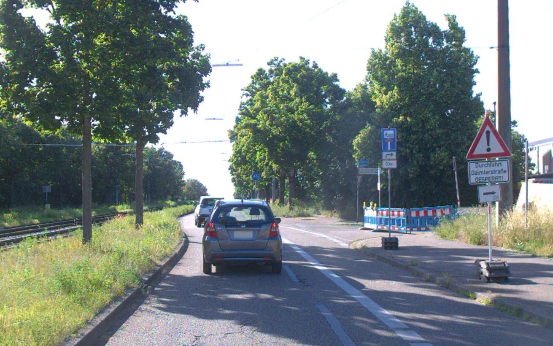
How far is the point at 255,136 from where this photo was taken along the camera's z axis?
47789 mm

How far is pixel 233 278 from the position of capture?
13.5 meters

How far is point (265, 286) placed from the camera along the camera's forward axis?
1241cm

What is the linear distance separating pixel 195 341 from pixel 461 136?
3752 cm

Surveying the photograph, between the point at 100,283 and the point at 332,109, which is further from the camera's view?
the point at 332,109

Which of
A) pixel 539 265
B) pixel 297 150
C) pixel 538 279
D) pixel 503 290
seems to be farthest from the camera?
pixel 297 150

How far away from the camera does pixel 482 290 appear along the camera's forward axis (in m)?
11.5

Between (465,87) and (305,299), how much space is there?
35488 mm

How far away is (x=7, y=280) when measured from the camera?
11.0m

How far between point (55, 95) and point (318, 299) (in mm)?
8044

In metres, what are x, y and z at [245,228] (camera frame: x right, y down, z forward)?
(-0.61, 1.03, 13.27)

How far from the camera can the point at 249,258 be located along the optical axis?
13.2 m

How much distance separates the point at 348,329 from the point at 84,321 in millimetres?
3121

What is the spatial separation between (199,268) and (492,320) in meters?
7.67

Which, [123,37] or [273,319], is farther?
[123,37]

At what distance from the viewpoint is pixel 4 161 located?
7341 cm

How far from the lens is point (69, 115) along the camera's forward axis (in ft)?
49.7

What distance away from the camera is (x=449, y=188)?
1666 inches

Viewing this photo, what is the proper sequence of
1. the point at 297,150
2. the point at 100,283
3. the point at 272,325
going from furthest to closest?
the point at 297,150
the point at 100,283
the point at 272,325

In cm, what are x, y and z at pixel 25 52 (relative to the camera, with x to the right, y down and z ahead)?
(-570, -262, 1540)

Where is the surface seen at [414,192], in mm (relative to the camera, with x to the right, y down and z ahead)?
(8621, 1183, 42783)

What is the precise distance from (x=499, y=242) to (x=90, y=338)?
51.8 ft
